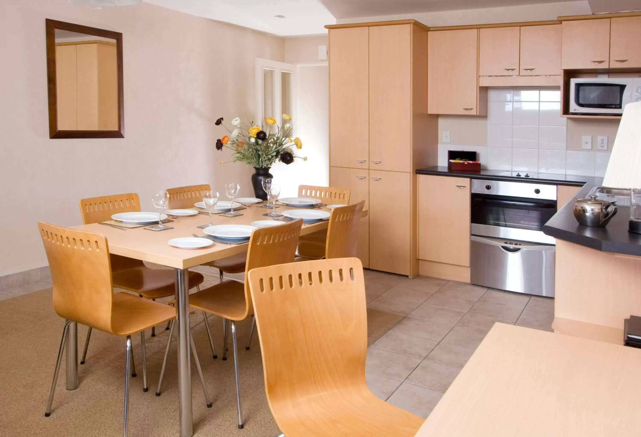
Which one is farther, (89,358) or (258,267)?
(89,358)

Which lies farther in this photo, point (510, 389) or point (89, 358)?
point (89, 358)

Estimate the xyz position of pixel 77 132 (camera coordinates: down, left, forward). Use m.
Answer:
(-0.72, 2.03, 4.82)

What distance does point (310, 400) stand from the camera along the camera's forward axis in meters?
1.79

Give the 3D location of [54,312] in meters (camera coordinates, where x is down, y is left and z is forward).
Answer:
(0.66, 1.86, 4.05)

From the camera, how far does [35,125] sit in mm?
4539

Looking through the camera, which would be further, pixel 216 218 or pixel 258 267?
pixel 216 218

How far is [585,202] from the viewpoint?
7.39 ft

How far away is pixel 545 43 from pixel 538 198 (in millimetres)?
1172

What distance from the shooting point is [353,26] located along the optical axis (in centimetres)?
488

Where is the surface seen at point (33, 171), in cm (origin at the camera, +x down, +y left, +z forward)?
(-37, 227, 457)

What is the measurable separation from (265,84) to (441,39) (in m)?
2.70

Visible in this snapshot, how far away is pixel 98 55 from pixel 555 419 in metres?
4.82

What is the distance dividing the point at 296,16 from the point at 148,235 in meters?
3.81

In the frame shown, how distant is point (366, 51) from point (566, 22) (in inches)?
61.0

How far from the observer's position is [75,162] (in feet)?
16.0

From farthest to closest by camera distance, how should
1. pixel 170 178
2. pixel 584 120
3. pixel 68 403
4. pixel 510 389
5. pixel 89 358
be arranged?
pixel 170 178
pixel 584 120
pixel 89 358
pixel 68 403
pixel 510 389

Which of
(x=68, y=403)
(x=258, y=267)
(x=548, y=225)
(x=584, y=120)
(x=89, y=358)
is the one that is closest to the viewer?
(x=258, y=267)

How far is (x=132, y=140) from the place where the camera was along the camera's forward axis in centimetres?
536

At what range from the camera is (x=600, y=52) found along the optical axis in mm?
4117

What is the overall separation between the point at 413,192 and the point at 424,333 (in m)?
1.49

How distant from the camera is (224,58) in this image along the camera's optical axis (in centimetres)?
639

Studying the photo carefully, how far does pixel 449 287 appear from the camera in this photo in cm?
467
